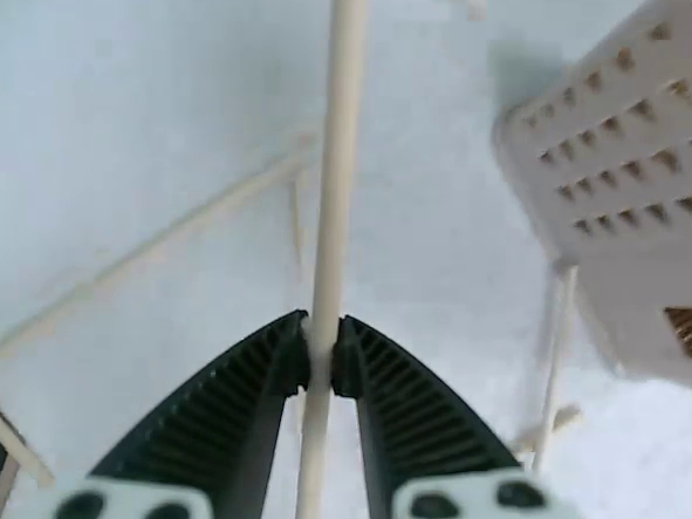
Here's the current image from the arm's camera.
In this image, is point (678, 292) over 9.7 cm away from the camera? (yes/no)
Yes.
Quick one: depth of the basket at pixel (631, 183) in cm? Roughly is fine. Tell me briefly.
The basket at pixel (631, 183) sits about 18 cm away.
Distance of point (326, 226) from the lens in cm? Roughly is fine. Tell me briefly.
13 cm from the camera.
How far does the camera sit from point (62, 513) in cm? Roughly is fine. Tell me briefly.
Depth: 7 cm.
What distance separates the basket at pixel (631, 183) from point (326, 226) in cm? Roughly is fine. Tell me briefly.
The distance is about 12 cm.
Not the pixel distance, the real one: how far is point (225, 483) from point (669, 298) in cm? Roughly is fine. Tell me briefly.
About 18 cm apart.
